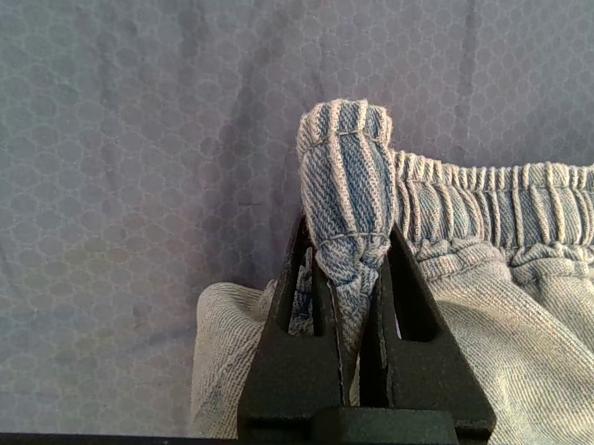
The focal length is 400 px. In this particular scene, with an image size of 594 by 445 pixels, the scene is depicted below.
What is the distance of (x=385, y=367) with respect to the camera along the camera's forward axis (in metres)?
0.077

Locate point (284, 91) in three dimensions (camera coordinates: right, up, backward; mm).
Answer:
(-5, 53, -163)

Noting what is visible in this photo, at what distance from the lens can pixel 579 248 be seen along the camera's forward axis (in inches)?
6.47

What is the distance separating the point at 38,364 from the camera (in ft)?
0.495

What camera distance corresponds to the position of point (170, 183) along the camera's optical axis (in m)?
0.156

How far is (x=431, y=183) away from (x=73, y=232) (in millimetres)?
139

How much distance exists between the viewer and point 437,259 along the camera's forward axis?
0.153 metres

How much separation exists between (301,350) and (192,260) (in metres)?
0.090

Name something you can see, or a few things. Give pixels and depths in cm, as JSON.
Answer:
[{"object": "elastic waistband", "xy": [531, 198], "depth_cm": 16.7}]

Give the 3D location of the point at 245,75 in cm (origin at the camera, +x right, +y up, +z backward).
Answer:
(-2.0, 5.8, -15.9)

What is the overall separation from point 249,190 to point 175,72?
53 mm

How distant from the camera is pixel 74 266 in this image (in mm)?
151

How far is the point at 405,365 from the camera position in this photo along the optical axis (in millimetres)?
78

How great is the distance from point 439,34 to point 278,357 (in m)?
0.158

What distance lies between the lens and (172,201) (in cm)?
15.7

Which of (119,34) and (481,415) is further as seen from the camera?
(119,34)

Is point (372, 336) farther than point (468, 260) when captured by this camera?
No

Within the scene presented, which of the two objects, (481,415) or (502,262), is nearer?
(481,415)
